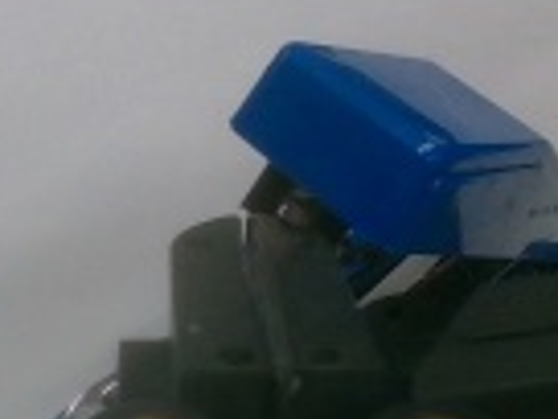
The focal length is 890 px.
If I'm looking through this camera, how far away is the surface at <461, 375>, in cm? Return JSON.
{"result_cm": 10.3}
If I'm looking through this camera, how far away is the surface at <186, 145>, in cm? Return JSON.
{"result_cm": 22.3}
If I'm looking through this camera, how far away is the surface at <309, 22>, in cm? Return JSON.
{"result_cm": 27.3}
